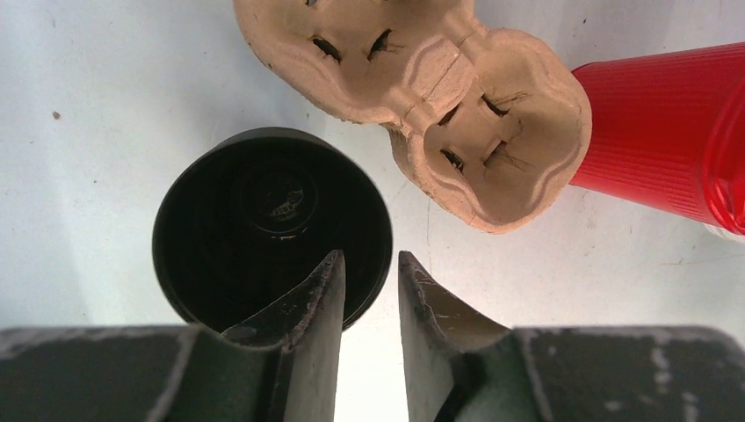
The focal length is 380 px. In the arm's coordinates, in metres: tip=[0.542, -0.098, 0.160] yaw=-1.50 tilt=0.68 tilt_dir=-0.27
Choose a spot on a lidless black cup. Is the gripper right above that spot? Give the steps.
Lidless black cup: at (264, 202)
Going straight down, the gripper lands at: (339, 214)
Offset right in the image ≈ -0.042 m
Offset up in the image ≈ 0.006 m
Image right, in the arm's axes = (cos(yaw), sin(yaw)) = (cos(-1.50), sin(-1.50)) = (0.071, -0.997)
Image up, in the arm's axes = (-sin(yaw), cos(yaw)) = (0.997, 0.071)
Move = offset right × image right + offset up × image up = -0.042 × (0.071, -0.997) + 0.006 × (0.997, 0.071) = (0.003, 0.042) m
Target = tip + move = (0.542, -0.098) + (0.003, 0.042) = (0.545, -0.056) m
Length of the move = √(0.003² + 0.042²) = 0.042 m
Lined up (within 0.02 m)? 0.042 ≥ 0.02, so no
